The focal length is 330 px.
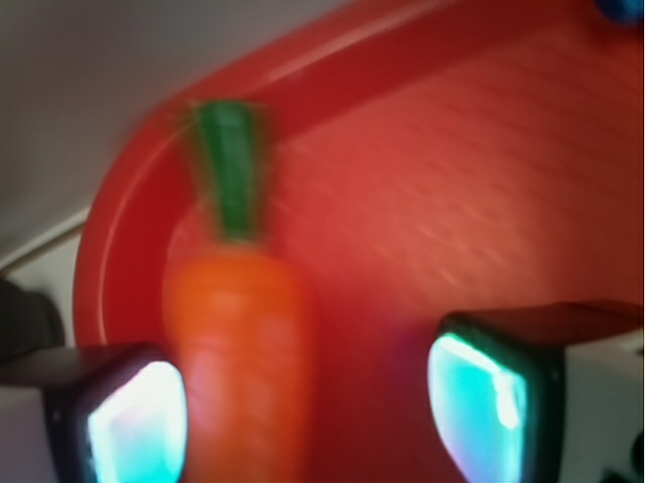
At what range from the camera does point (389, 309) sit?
9.0 cm

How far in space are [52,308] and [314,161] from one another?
0.11 meters

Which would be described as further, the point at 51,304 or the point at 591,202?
the point at 51,304

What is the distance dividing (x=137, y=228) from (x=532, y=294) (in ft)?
0.37

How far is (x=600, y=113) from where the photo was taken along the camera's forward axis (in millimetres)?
80

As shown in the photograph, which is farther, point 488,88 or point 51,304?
point 51,304

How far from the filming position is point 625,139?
7.9 cm

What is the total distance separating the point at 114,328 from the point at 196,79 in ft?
0.25

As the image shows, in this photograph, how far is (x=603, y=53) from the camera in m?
0.08

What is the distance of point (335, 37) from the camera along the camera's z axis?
0.271 ft

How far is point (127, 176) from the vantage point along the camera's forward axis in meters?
0.10

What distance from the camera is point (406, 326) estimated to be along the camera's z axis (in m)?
0.09

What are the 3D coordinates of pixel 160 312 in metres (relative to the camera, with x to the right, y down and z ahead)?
(-0.046, 0.021, 0.103)

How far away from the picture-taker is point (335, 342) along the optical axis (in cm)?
9.2

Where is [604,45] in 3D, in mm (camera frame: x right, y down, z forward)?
(82, -55, 79)

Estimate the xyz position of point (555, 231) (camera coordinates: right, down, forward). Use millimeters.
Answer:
(64, -4, 82)

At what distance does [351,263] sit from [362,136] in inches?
1.43

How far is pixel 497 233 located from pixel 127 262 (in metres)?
0.10

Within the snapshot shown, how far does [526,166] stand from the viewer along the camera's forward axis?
0.09m
